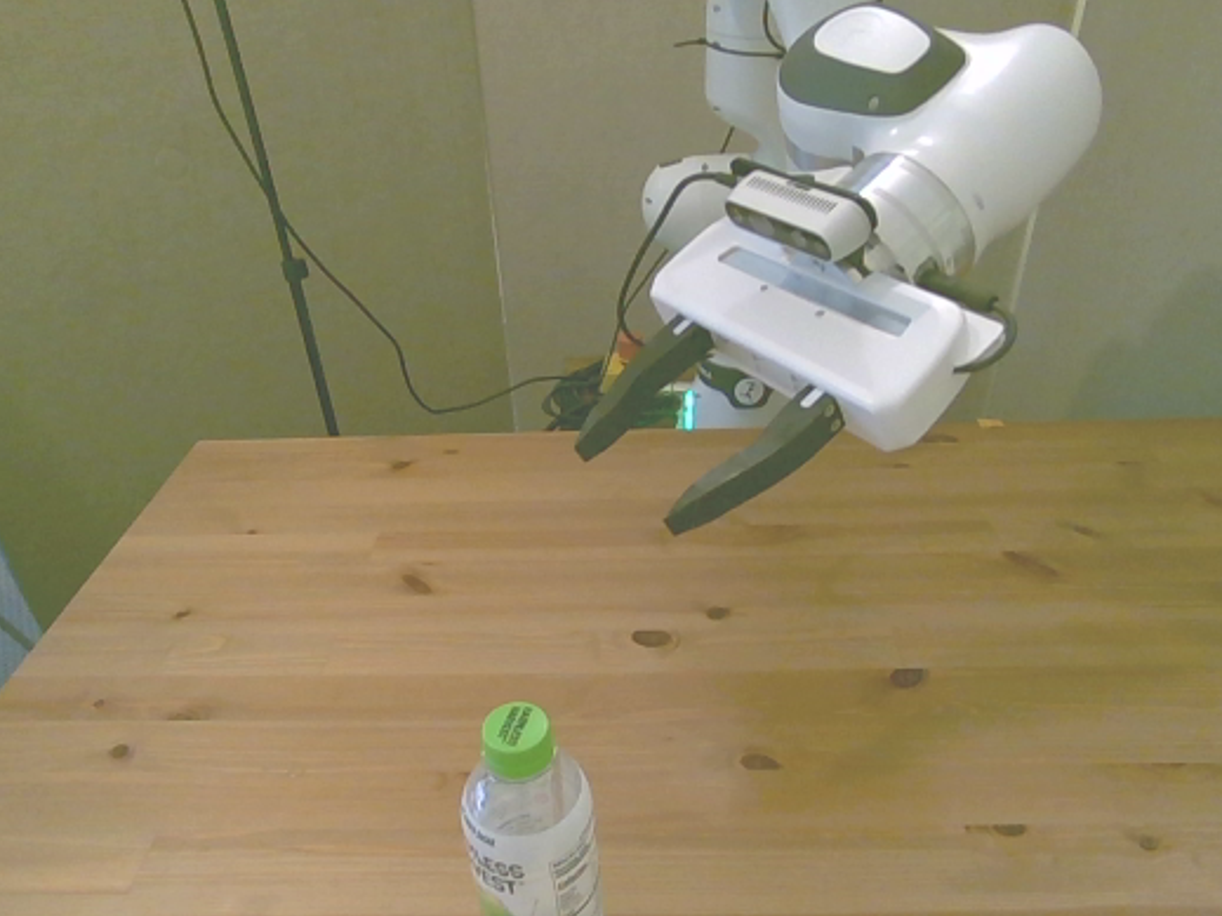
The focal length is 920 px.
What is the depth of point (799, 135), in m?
0.545
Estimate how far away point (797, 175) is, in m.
0.577
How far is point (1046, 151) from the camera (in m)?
0.484
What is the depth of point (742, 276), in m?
0.524
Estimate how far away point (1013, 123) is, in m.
0.477
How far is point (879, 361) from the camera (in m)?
0.439
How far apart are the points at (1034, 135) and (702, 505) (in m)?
0.261
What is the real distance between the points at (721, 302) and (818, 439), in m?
0.107
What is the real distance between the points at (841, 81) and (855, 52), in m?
0.019
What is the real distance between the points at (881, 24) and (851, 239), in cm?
13.7
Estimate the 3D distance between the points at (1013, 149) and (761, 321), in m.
0.155
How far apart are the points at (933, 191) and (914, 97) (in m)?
0.063
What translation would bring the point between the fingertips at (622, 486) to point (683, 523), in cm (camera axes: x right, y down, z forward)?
3.0, 1.9, -3.3
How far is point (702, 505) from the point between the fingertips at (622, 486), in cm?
5.4
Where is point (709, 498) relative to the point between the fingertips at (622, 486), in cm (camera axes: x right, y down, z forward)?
4.3, 0.6, -3.6
